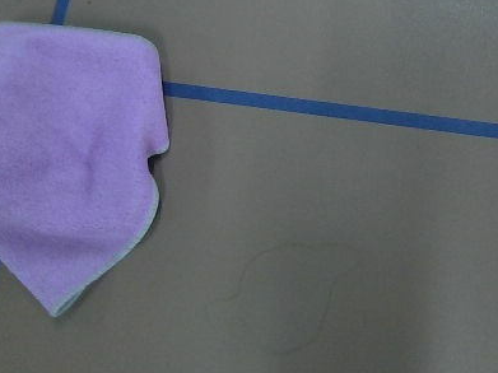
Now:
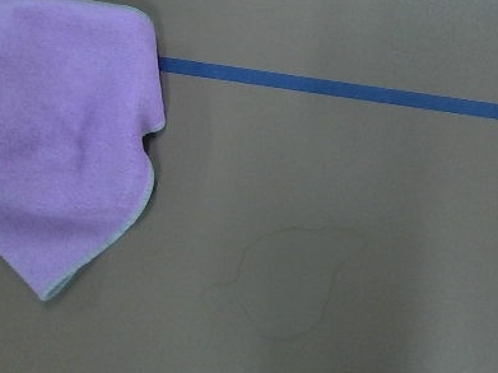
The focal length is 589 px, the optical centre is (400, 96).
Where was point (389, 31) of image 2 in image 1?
[382, 54]
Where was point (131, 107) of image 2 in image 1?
[137, 130]
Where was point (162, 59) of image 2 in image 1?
[166, 84]
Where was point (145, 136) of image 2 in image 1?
[150, 158]
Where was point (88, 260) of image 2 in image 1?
[96, 277]
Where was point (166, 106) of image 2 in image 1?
[170, 129]
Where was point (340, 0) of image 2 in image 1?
[335, 25]
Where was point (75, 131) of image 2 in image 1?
[84, 154]
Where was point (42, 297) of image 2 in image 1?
[53, 313]
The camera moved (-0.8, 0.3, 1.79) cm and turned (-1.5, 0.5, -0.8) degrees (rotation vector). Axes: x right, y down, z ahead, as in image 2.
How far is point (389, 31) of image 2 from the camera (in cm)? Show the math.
In image 1: (382, 54)
Lens distortion: small
Corrected for the turn = (382, 54) rotated by (1.5, -0.5, 0.8) degrees = (378, 38)
Shift in x = 378 - 389 = -11 px
Pixels from centre = 378 - 400 = -22 px
Depth = (focal length × move right - pixels from centre × move ahead) / shift = (589 × (-0.8) - (-22) × 1.79) / (-11) = (-471.2 - (-39.38)) / (-11) = -431.82 / (-11) = 39.3 cm
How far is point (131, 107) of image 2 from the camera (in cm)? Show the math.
In image 1: (137, 130)
Lens distortion: small
Corrected for the turn = (137, 130) rotated by (1.5, -0.5, 0.8) degrees = (131, 111)
Shift in y = 111 - 107 = 4 px, too small to triangulate
Estimated depth ≈ 36.6 cm
